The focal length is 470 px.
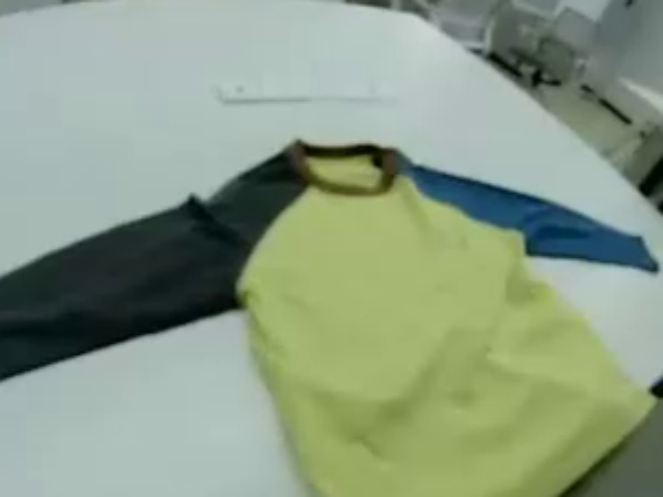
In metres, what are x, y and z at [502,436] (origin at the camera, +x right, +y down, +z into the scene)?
(0.131, 0.145, 0.326)

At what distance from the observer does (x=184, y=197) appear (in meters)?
0.457

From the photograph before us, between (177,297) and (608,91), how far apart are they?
5135 mm

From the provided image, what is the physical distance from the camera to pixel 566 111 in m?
3.600

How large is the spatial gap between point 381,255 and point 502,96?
69.4 cm

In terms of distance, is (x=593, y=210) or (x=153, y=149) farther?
(x=593, y=210)

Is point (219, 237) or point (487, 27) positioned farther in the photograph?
point (487, 27)

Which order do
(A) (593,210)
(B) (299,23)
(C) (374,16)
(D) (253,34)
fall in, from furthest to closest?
(C) (374,16) → (B) (299,23) → (D) (253,34) → (A) (593,210)

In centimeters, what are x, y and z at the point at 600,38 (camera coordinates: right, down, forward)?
(270.4, -242.5, 412.6)

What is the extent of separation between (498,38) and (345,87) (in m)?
3.005

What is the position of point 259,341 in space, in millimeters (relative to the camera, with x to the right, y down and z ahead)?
(-54, 66, 340)

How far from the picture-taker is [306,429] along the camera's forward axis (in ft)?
0.945

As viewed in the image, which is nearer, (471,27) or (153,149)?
(153,149)

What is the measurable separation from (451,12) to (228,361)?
100.02 inches

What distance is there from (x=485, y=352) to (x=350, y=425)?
0.147m

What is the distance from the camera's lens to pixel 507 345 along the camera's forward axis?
394 millimetres

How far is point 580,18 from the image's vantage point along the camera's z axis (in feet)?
10.448

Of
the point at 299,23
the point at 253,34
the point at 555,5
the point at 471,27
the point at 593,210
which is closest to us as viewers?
the point at 593,210

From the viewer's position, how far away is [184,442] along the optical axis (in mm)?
279

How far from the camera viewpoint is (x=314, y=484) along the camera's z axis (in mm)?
266

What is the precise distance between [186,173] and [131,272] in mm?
156

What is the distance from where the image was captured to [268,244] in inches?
16.63

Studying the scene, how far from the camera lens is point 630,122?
13.248ft
